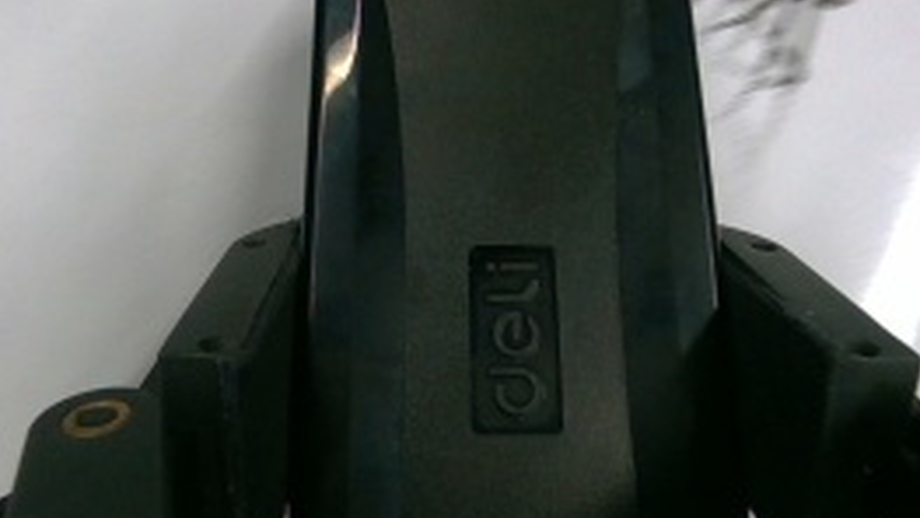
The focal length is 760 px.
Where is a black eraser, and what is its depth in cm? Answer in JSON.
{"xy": [505, 246], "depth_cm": 8.0}
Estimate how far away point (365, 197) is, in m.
0.081
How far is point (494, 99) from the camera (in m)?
0.085
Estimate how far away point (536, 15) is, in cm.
8.7
